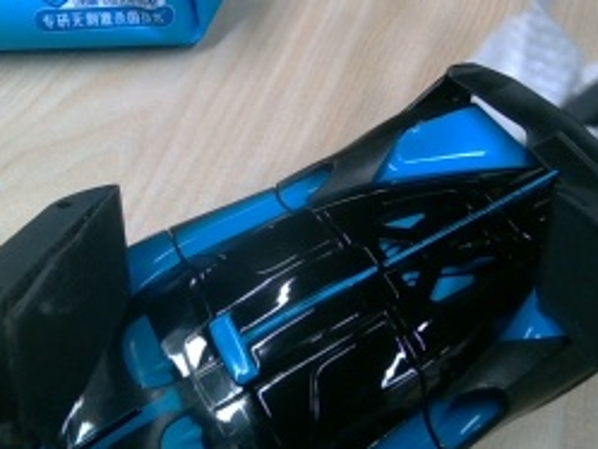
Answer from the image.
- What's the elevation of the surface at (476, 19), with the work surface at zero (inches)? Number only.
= 0.0
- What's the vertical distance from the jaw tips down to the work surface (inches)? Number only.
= 0.8
